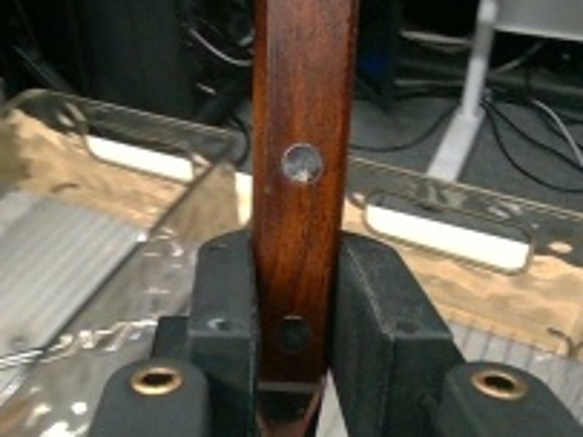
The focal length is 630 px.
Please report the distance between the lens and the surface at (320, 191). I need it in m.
0.087 m.

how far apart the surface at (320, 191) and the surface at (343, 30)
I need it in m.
0.021 m.

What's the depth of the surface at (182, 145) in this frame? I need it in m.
0.367 m.

